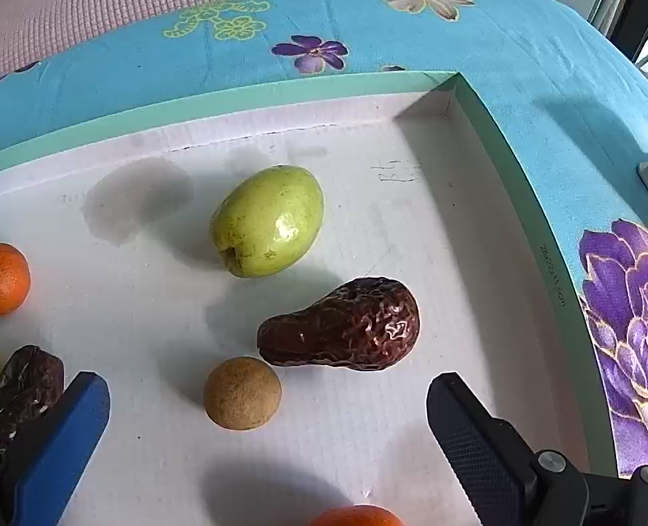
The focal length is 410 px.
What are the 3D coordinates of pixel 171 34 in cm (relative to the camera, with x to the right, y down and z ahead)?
(-10.8, -17.3, 25.5)

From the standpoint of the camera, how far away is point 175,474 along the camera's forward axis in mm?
132

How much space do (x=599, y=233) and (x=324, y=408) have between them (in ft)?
0.552

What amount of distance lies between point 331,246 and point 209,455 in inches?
3.94

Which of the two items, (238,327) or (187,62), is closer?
(238,327)

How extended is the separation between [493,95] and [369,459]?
21.7 centimetres

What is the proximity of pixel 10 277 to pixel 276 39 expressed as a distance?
221mm

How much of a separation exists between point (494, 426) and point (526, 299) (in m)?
0.099

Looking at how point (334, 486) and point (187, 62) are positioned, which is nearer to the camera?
point (334, 486)

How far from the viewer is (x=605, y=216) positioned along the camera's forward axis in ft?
0.615

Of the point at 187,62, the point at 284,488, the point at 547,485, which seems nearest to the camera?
the point at 547,485

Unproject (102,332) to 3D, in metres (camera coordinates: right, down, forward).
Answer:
(-0.095, 0.030, 0.155)

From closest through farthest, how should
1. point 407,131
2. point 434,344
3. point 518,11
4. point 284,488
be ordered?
1. point 284,488
2. point 434,344
3. point 407,131
4. point 518,11

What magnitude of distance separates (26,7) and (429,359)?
1.750ft

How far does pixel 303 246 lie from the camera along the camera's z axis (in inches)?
5.89

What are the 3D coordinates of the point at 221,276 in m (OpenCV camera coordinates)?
(-0.043, 0.006, 0.169)

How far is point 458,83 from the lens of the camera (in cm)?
19.4

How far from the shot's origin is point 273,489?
13.2 centimetres

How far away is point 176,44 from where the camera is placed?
248 mm

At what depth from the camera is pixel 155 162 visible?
0.197 meters

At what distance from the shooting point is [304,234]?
14.8cm

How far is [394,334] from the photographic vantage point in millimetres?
129

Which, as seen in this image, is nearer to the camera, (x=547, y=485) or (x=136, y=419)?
(x=547, y=485)
